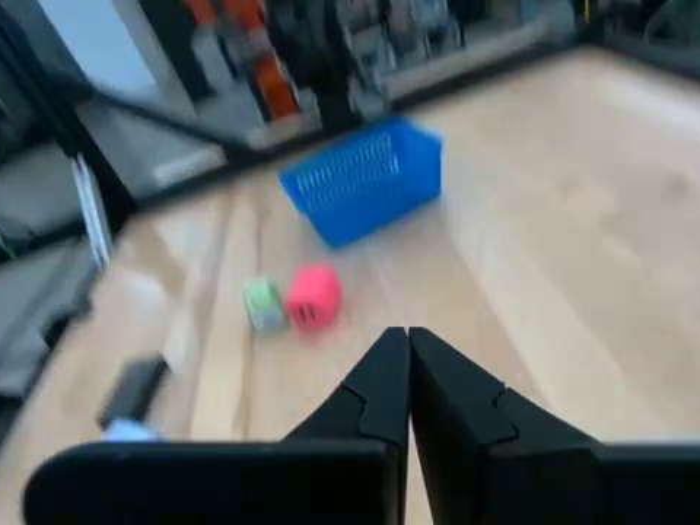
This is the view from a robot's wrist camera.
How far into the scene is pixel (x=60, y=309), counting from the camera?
56.2 cm.
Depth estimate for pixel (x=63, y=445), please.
37.8 cm.
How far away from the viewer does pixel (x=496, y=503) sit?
5.3 cm.
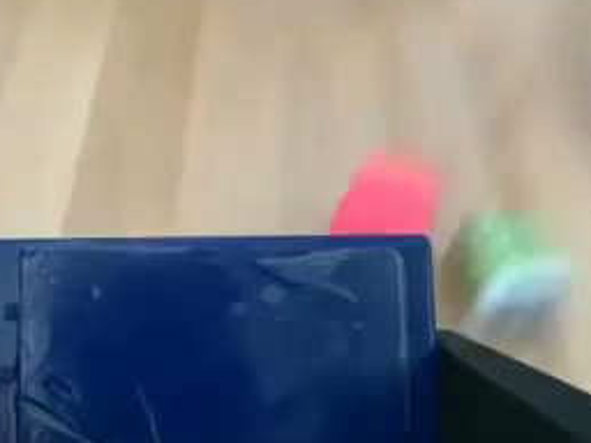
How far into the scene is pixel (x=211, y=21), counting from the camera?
41.6 cm.
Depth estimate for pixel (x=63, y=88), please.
36.7 cm.
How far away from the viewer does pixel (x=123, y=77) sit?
37.7 cm.
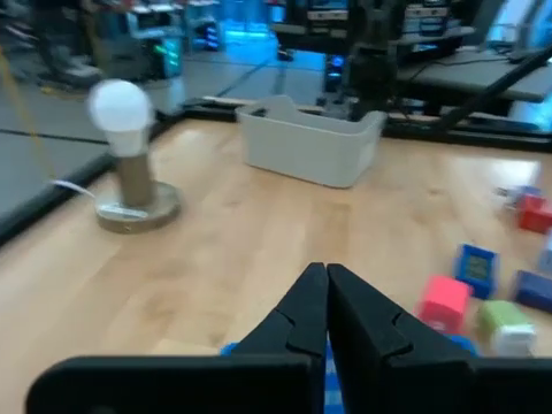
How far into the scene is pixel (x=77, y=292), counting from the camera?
33.9 cm.
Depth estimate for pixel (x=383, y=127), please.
72.8 cm.
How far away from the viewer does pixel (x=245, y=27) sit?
501.8 cm.
